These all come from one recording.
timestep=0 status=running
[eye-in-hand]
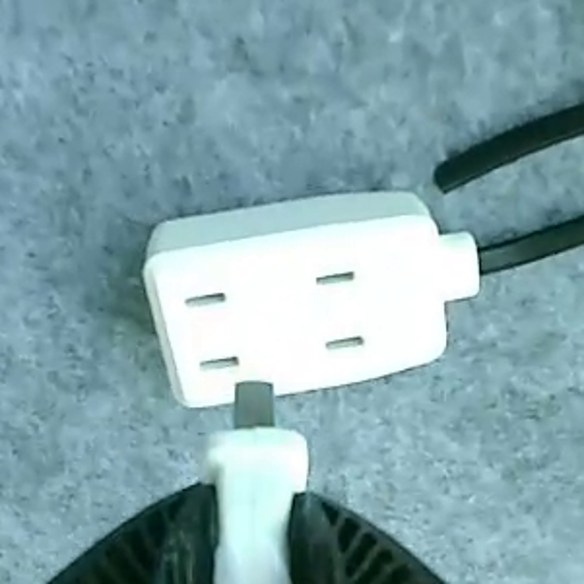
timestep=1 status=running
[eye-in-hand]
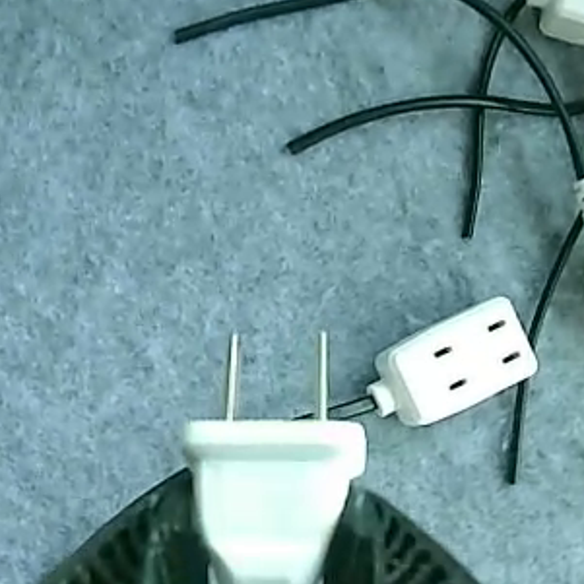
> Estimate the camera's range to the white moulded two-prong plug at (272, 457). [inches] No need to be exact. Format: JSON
{"value_in": 5}
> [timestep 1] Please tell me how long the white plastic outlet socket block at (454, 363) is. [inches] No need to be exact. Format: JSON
{"value_in": 2}
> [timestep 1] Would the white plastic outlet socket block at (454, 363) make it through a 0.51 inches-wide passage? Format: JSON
{"value": false}
